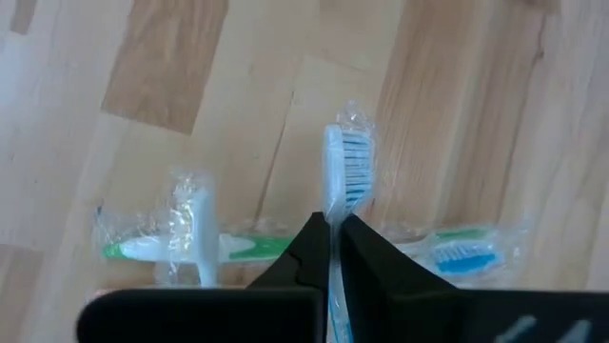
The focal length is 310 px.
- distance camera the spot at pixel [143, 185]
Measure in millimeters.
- around 152 mm
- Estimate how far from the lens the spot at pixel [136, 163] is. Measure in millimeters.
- around 152 mm
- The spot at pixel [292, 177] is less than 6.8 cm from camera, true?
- no
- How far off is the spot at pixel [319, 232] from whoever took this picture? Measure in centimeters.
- around 8.6 cm
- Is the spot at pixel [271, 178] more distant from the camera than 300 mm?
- no
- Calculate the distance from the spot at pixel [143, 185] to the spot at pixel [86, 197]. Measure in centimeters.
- around 2.8 cm
